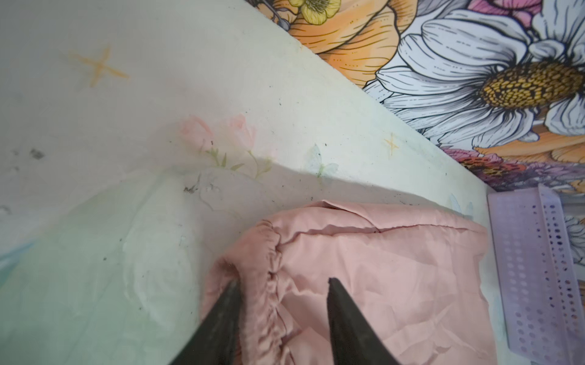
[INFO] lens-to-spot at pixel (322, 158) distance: 9.0 inches
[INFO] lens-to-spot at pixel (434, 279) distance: 11.4 inches
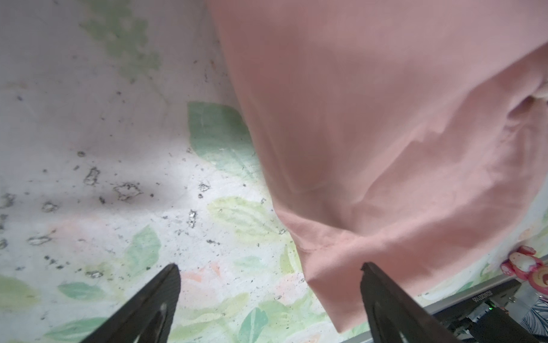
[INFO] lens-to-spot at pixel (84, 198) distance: 4.0 inches
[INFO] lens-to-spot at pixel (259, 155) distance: 4.6 inches
